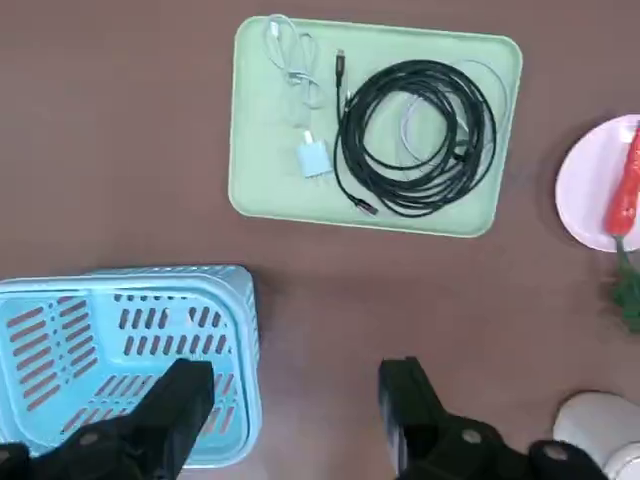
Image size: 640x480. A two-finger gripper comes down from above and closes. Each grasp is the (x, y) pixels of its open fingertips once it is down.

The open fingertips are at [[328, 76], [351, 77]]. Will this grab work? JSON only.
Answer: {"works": true}

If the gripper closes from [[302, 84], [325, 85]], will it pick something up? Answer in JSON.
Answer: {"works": false, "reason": "misses"}

